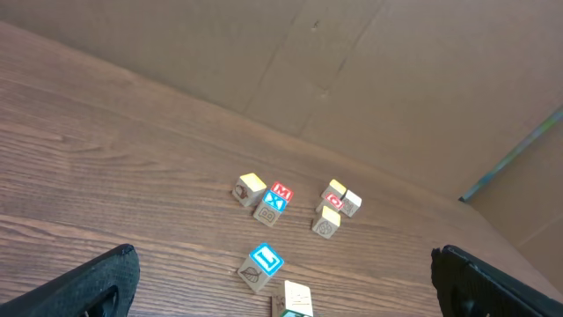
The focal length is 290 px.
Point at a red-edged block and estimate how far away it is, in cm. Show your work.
Position in the image: (280, 189)
Endpoints: (273, 184), (292, 198)
Size in the image = √((292 - 273)² + (198 - 184)²) = 24 px
Actual size ≈ 3.2 cm
Depth = focal length × actual size / size in the image = 290 × 3.2 / 24 = 38.7 cm
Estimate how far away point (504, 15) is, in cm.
61.8
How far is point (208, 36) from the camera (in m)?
0.53
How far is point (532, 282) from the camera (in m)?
0.70
